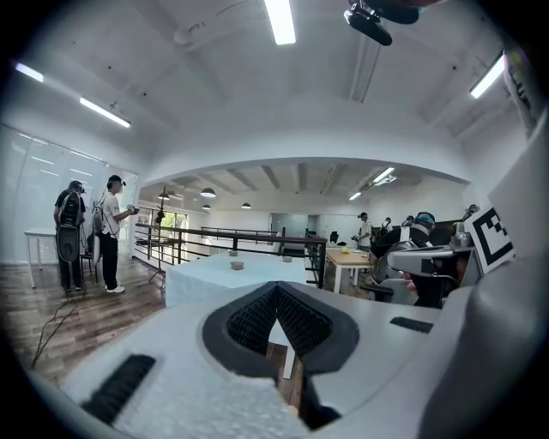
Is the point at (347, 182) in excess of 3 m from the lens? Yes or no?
Yes.
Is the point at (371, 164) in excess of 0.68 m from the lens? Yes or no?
Yes.
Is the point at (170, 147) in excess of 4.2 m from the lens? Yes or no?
No.
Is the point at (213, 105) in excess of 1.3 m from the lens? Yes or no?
Yes.
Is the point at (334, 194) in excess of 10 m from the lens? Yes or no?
No.
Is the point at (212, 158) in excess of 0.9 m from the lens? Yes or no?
Yes.
